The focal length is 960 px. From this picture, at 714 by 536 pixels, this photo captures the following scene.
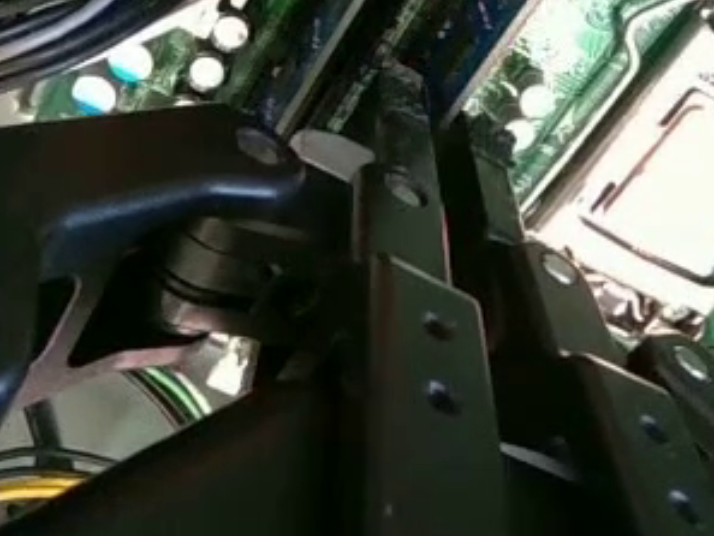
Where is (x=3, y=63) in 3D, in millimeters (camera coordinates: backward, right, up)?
(-110, -42, 24)

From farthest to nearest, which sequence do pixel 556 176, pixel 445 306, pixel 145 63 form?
pixel 556 176, pixel 145 63, pixel 445 306

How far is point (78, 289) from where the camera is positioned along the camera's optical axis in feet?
0.311

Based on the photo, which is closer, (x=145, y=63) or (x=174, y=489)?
(x=174, y=489)

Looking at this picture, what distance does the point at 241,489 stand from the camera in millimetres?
75

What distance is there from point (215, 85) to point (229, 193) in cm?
6.5

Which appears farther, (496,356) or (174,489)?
(496,356)

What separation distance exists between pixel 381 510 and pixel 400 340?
0.072ft

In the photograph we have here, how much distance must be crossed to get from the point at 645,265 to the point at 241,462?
0.137 metres

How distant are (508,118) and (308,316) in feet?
0.261

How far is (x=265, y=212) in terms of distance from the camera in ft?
0.354

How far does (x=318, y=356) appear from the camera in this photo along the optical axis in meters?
0.096

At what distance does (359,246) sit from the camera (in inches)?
4.21

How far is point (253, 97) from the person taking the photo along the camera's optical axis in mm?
168

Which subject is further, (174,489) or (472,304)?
(472,304)

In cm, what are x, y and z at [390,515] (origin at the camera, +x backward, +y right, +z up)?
(-7.0, 0.2, -1.8)

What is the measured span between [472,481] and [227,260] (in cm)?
4.2

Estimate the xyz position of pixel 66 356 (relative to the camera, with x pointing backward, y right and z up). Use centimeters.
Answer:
(-10.1, -3.1, -0.9)

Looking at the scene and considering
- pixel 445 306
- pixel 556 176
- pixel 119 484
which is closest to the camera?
pixel 119 484

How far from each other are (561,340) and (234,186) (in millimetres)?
41

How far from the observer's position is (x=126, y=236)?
0.314 feet

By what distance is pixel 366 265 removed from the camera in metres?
0.100

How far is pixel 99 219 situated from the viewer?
0.297 ft
